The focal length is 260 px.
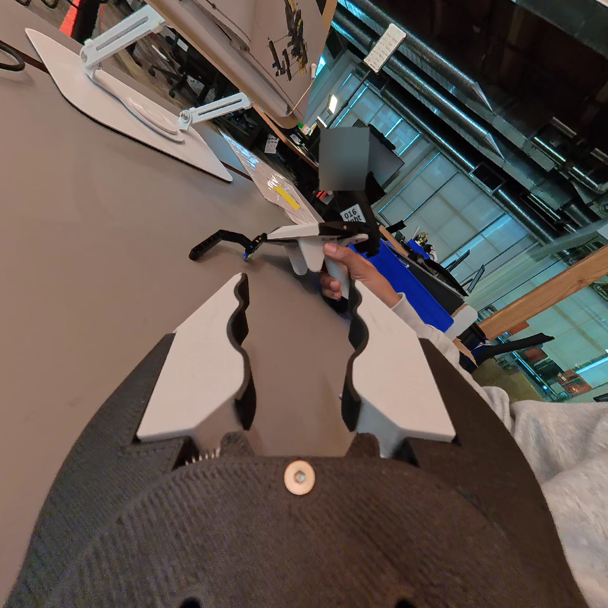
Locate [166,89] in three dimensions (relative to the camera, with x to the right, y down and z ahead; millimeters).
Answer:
(-1701, -2646, 3146)

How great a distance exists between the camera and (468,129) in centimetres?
444.4

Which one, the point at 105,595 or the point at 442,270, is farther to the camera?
the point at 442,270

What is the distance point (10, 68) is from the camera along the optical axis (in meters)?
0.211

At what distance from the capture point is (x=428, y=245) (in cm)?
258.8

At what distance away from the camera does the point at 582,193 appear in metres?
3.447

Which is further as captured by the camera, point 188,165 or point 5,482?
point 188,165

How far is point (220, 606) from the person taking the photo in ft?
0.120

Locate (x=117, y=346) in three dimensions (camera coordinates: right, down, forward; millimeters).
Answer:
(-99, 23, 136)

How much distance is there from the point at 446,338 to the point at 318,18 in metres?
0.499

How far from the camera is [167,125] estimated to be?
1.198 feet

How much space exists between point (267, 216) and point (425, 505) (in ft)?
1.508

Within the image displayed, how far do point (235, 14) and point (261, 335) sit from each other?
29.4 centimetres

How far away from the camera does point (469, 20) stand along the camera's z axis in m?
3.342

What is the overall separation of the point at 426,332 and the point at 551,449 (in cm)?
19.4

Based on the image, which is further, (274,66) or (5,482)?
(274,66)

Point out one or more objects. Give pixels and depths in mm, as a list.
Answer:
- grey table (98,263): 161 mm

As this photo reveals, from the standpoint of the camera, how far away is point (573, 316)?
4937 millimetres
